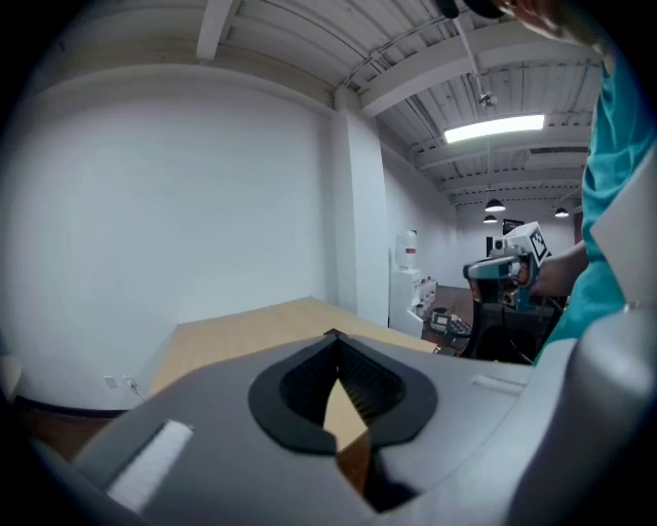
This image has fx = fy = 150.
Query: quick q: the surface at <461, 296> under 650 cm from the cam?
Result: yes
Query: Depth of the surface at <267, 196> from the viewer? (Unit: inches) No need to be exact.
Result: Depth: 40 in.
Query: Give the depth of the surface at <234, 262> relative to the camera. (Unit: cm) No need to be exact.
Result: About 92 cm from the camera.
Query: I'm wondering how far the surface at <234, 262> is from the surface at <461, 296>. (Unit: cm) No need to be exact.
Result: It's about 413 cm.
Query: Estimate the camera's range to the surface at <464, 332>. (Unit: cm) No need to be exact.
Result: That's 125 cm.
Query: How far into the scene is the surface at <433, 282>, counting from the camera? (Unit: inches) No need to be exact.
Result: Roughly 104 in from the viewpoint.
